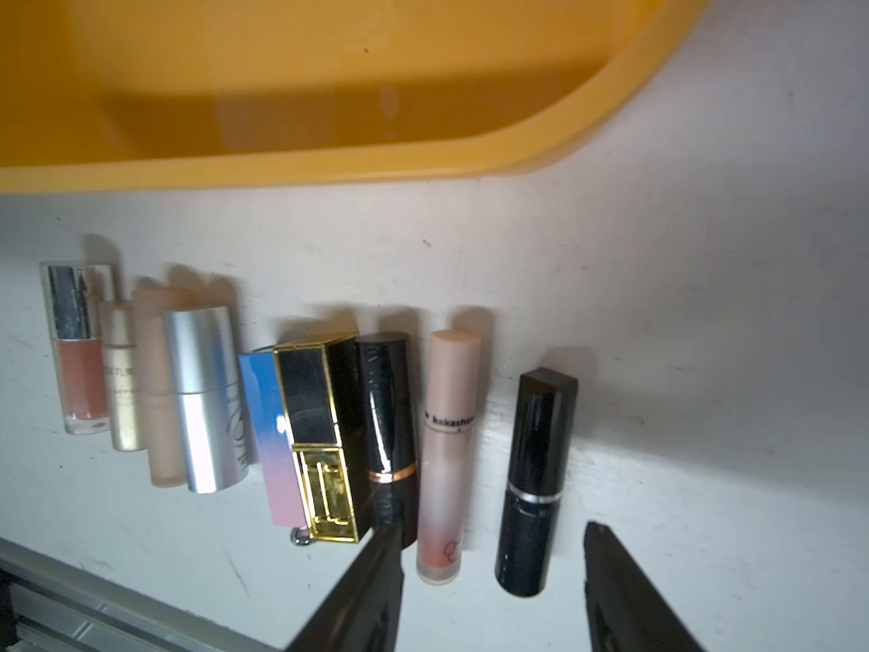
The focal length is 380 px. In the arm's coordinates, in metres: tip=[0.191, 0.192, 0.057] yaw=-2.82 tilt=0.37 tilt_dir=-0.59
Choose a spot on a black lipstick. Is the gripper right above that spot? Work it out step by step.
Black lipstick: at (536, 481)
Spot straight below the gripper: (512, 471)
Error right in the image ≈ 0.009 m
Error up in the image ≈ -0.002 m
Image right, in the arm's axes = (cos(yaw), sin(yaw)) = (cos(-2.82), sin(-2.82)) = (-0.949, -0.316)
Image up, in the arm's axes = (-sin(yaw), cos(yaw)) = (0.316, -0.949)
Move = error right * image right + error up * image up = 0.009 * (-0.949, -0.316) + (-0.002) * (0.316, -0.949) = (-0.009, -0.001) m
New position = tip + move = (0.191, 0.192) + (-0.009, -0.001) = (0.182, 0.191) m
Distance to move = sqrt((-0.009)^2 + (-0.001)^2) = 0.009 m
Lined up (within 0.02 m)? 0.009 < 0.02, so yes
